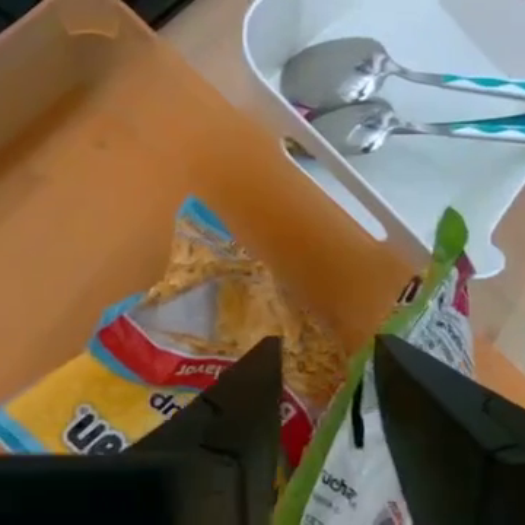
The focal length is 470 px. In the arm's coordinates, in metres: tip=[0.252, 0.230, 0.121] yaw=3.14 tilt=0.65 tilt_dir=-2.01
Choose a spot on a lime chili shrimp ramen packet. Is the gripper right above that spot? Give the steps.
Lime chili shrimp ramen packet: at (175, 334)
Spot straight below the gripper: (224, 365)
Offset right in the picture ≈ -0.027 m
Offset up in the picture ≈ 0.010 m
Picture right, in the arm's axes = (cos(yaw), sin(yaw)) = (cos(3.14), sin(3.14)) = (-1.000, 0.002)
Picture up, in the arm's axes = (-sin(yaw), cos(yaw)) = (-0.002, -1.000)
Move = offset right * picture right + offset up * picture up = -0.027 * (-1.000, 0.002) + 0.010 * (-0.002, -1.000) = (0.027, -0.010) m
New position = tip + move = (0.252, 0.230) + (0.027, -0.010) = (0.279, 0.220) m
Distance to move = sqrt(0.027^2 + (-0.010)^2) = 0.029 m
Lined up (within 0.02 m)? 0.029 >= 0.02, so no
